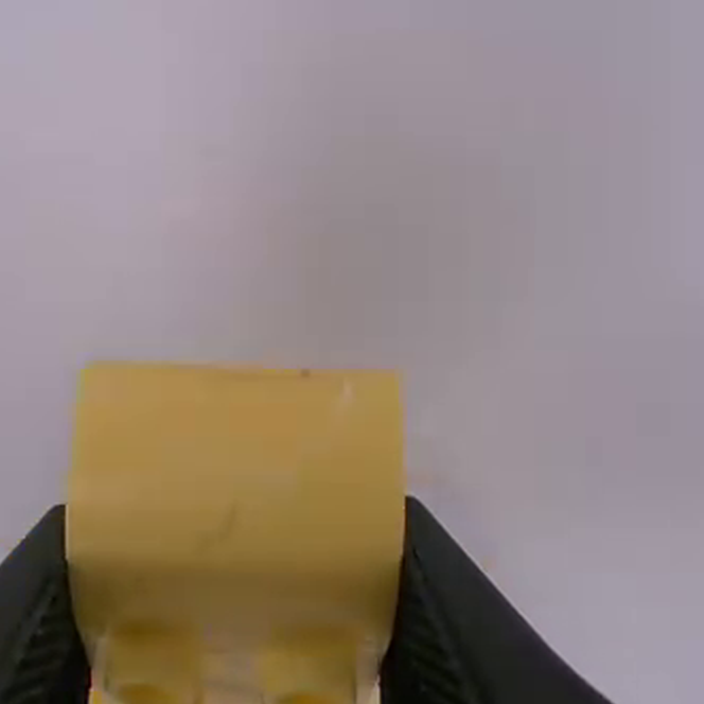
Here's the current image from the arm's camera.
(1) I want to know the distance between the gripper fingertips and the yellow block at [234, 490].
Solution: roughly 0.8 inches
